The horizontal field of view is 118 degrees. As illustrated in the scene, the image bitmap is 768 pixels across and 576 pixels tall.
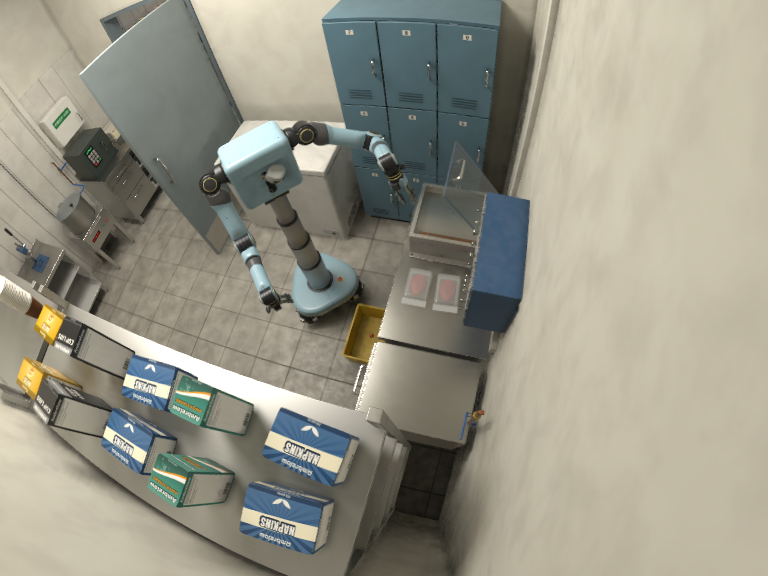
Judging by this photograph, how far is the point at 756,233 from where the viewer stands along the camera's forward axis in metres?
0.163

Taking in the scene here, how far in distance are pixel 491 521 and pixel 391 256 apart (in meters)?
2.397

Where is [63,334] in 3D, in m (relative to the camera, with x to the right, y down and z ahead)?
(-0.862, 0.125, 0.741)

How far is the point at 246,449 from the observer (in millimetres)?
816

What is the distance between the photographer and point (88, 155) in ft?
8.640

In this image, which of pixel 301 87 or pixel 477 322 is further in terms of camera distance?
pixel 301 87

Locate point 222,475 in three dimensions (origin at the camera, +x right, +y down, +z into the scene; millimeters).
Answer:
(-371, 430, 729)

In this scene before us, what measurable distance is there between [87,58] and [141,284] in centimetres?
243.8

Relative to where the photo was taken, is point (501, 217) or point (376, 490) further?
point (501, 217)

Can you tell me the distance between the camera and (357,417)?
832 mm

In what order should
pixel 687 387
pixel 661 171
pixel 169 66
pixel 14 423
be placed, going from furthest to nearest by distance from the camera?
pixel 169 66 → pixel 14 423 → pixel 661 171 → pixel 687 387

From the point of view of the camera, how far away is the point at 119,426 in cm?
75.1

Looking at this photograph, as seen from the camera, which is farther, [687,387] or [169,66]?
[169,66]

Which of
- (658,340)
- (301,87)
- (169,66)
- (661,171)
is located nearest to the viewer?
(658,340)

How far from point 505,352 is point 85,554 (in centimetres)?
134.0

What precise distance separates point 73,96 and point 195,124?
5.922 ft

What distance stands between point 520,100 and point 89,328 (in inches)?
100.75

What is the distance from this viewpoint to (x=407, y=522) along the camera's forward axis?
5.997 feet

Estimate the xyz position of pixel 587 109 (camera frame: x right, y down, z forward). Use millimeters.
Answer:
(418, -367, 630)

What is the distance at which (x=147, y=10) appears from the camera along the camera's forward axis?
2.919 metres

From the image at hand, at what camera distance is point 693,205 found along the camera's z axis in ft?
0.826

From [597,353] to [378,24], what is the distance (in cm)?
179.2

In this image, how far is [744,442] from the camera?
0.140 meters
